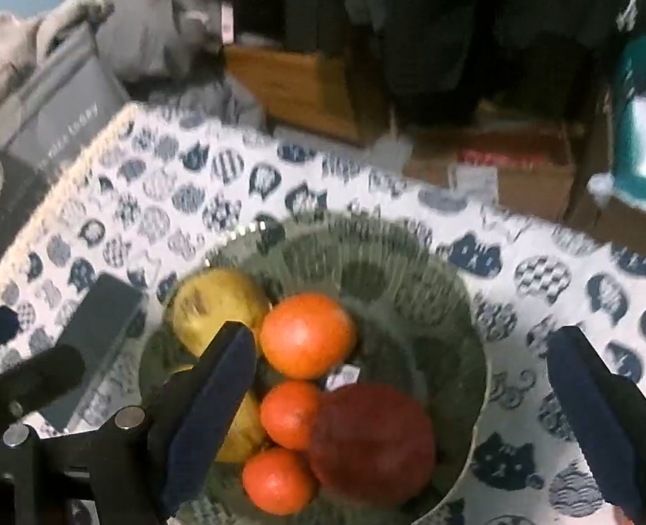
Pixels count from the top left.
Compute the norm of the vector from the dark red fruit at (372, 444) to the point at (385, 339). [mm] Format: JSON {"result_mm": 108}
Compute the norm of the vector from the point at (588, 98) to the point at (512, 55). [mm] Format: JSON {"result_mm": 176}
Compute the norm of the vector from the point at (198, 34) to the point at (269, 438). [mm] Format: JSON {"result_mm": 763}
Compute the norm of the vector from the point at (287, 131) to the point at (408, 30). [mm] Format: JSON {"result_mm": 570}
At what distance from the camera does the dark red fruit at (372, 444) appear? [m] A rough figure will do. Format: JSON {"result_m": 0.21}
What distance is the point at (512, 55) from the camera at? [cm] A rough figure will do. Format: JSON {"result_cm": 49}
